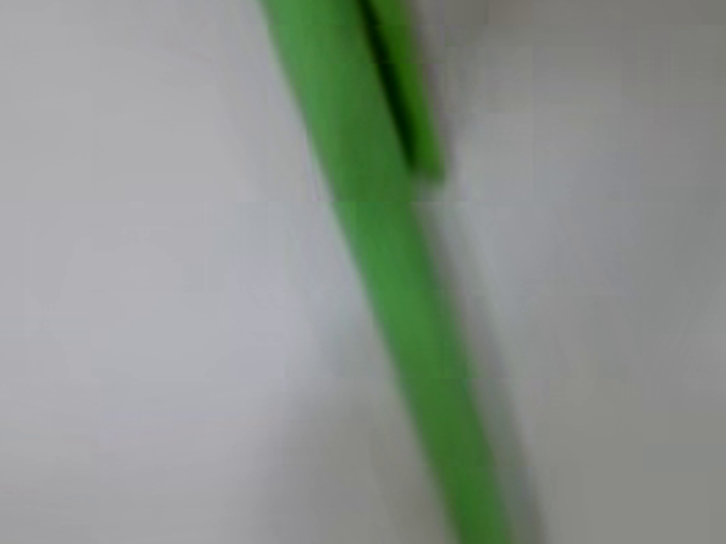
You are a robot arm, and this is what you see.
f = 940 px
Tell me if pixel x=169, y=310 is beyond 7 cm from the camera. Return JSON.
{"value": true}
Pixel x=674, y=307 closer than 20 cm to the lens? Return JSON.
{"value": true}
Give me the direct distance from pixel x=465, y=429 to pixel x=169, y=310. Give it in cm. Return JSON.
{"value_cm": 4.2}
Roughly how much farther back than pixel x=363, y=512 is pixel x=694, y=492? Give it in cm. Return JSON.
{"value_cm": 2.4}
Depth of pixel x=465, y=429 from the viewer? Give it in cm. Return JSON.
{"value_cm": 11.9}
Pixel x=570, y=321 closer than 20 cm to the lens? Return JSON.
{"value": true}
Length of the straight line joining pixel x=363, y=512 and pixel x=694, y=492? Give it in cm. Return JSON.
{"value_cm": 5.6}
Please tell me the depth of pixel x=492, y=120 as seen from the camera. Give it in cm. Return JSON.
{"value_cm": 10.3}
